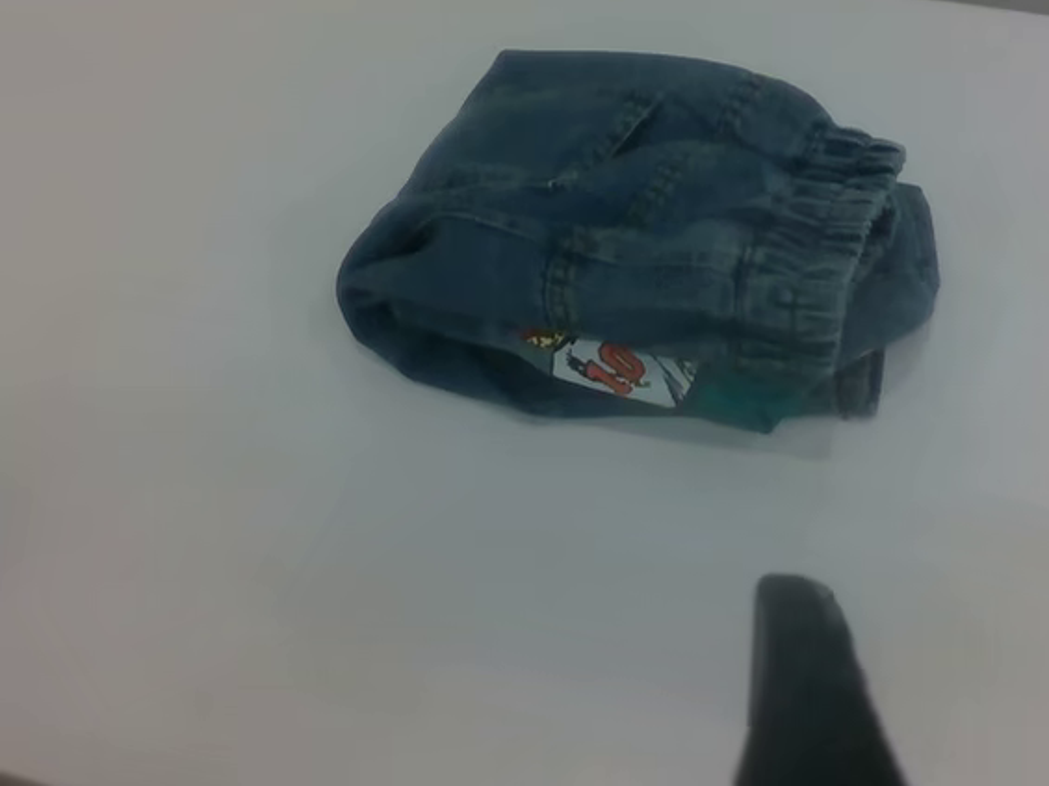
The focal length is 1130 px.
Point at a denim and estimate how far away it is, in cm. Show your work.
Location: (661, 205)
Edge pixels: (374, 220), (935, 258)
Span in pixels = sqrt((935 - 374)^2 + (258 - 220)^2) = 562 px
Actual span ≈ 26.7 cm
Distance from the camera = focal length * actual span / span in pixels = 1130 * 26.7 / 562 = 53.7 cm
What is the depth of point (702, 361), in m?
0.47
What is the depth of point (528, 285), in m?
0.47
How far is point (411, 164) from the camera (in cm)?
63.5
